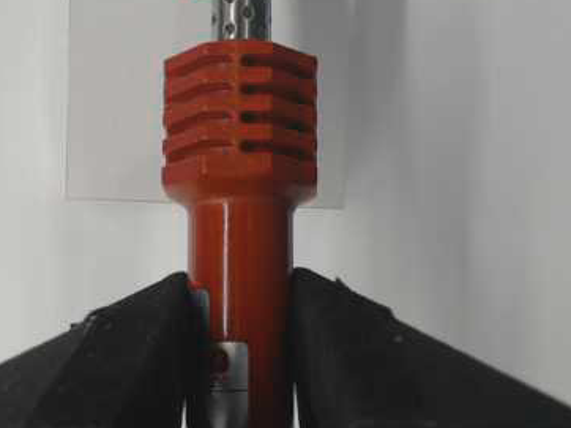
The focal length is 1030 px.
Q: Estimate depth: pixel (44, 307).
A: Depth: 22.5 cm.
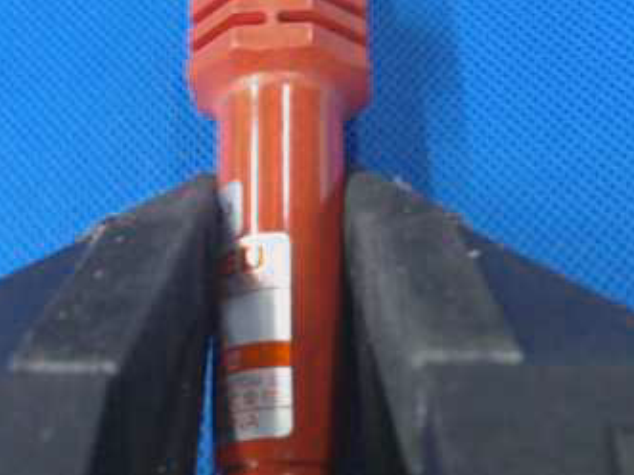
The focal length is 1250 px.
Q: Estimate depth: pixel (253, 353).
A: Depth: 13.9 cm.
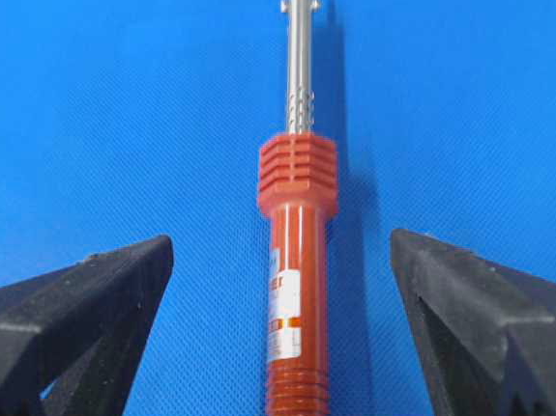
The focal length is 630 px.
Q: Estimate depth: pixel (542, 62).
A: Depth: 20.9 cm.
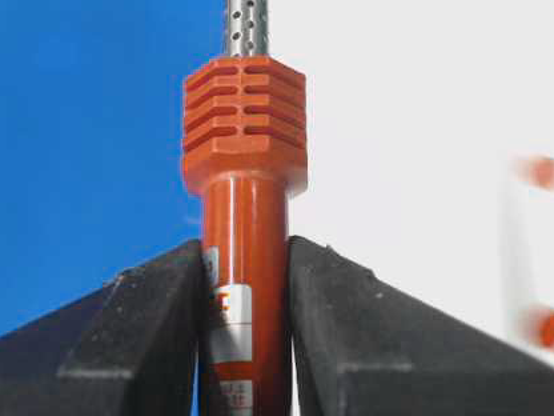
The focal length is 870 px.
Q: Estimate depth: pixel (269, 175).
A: Depth: 15.1 cm.
